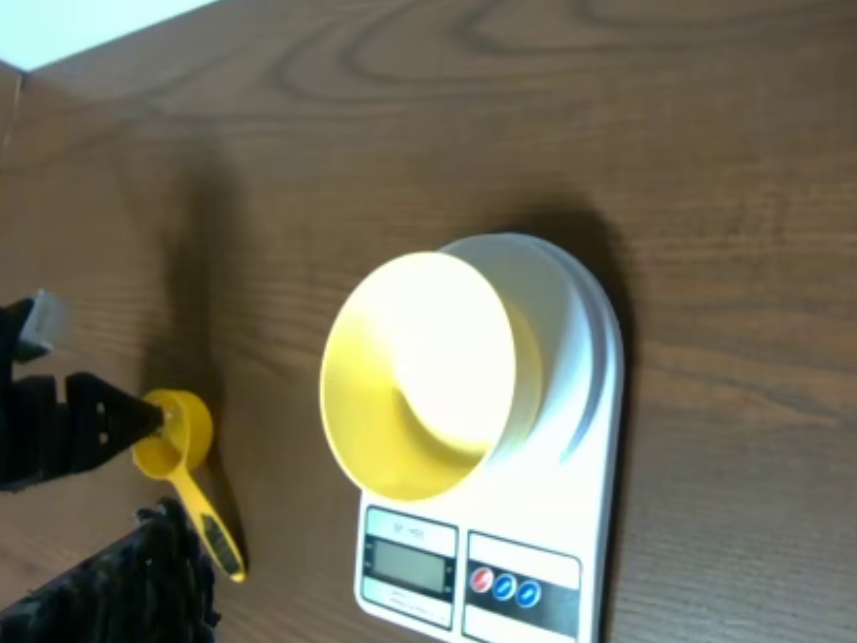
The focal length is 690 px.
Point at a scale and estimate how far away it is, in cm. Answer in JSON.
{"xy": [481, 559], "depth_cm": 35.5}
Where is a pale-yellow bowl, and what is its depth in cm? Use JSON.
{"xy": [430, 365], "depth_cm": 36.8}
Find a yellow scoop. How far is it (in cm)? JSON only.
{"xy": [169, 454], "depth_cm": 49.8}
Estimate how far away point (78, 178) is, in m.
0.724
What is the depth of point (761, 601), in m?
0.301
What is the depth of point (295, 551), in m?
0.451
